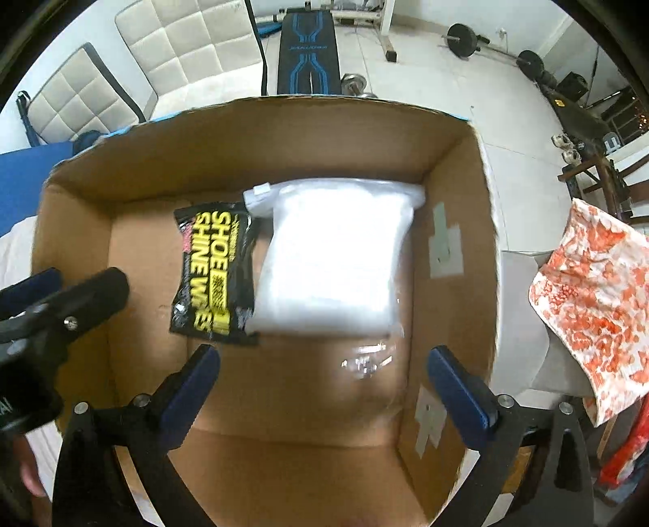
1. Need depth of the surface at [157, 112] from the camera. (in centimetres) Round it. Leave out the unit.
56
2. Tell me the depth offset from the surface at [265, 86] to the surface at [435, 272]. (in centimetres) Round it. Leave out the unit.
-41
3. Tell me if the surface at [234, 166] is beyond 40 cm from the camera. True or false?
False
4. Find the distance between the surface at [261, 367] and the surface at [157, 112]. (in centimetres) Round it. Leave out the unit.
88
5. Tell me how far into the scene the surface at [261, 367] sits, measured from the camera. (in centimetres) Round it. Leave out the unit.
20
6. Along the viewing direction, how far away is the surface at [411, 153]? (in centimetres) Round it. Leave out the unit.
14
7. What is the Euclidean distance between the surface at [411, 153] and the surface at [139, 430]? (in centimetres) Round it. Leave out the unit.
19
